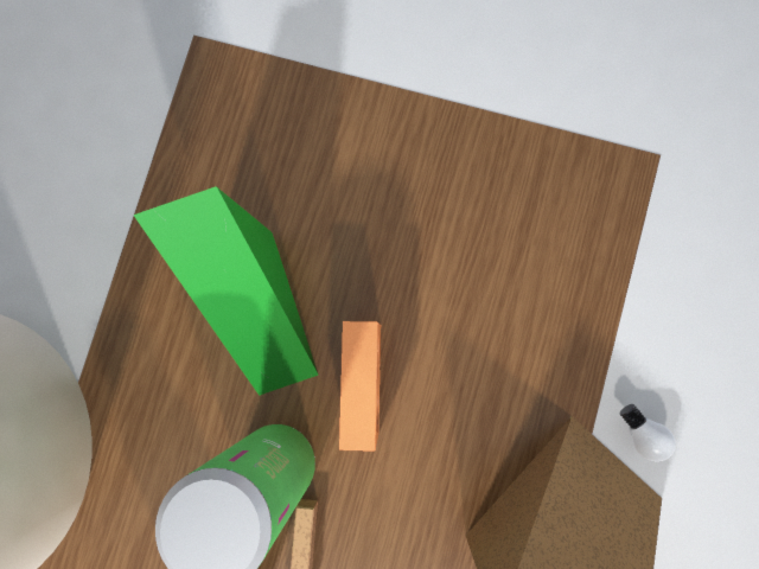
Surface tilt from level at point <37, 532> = 85 deg
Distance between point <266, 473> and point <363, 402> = 7.6 cm
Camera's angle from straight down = 6 deg
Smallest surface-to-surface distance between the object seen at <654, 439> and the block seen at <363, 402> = 16.0 cm
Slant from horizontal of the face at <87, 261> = 0 deg
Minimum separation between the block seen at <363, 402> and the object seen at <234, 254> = 2.2 cm
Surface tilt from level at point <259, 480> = 89 deg
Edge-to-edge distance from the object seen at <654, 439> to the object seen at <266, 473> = 20.6 cm
